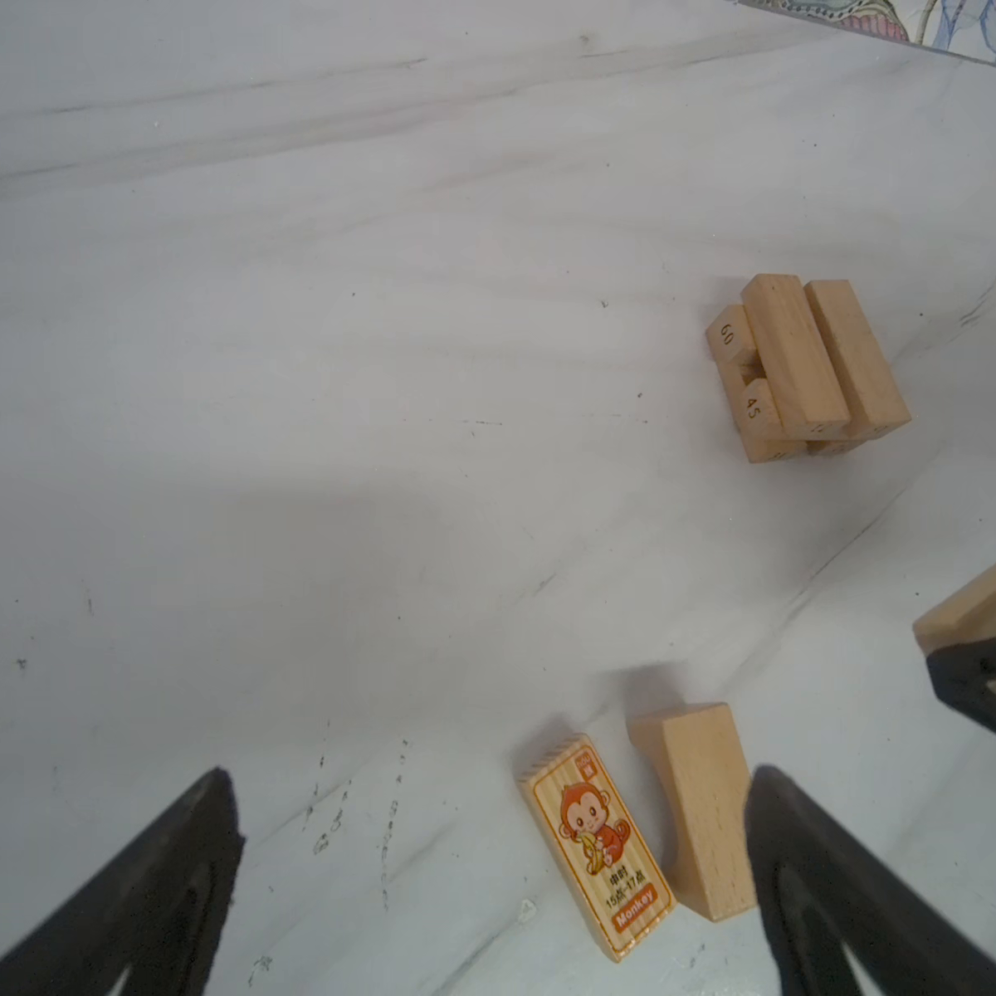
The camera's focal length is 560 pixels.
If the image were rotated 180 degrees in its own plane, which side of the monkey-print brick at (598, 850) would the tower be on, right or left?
Left
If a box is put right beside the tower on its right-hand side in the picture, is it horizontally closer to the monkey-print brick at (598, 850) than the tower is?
No
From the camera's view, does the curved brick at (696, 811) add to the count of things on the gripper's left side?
No
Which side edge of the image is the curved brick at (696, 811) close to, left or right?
Right
